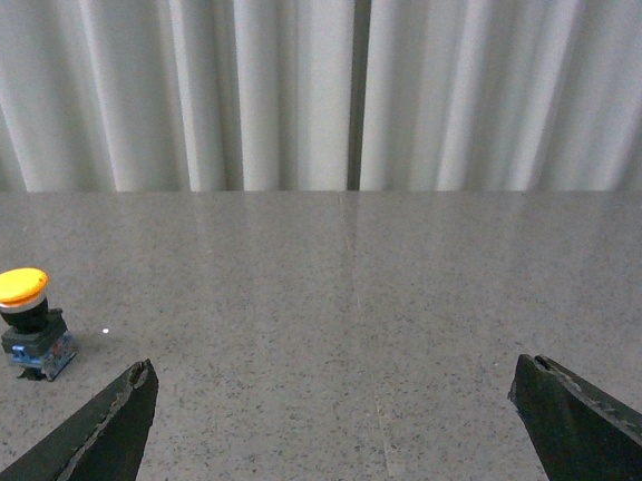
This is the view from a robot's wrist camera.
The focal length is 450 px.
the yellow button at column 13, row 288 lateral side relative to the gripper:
left
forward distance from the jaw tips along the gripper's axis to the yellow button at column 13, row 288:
171 mm
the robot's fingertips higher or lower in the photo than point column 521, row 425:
higher
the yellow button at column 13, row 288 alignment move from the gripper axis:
left 189 mm, down 86 mm
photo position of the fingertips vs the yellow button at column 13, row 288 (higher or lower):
lower
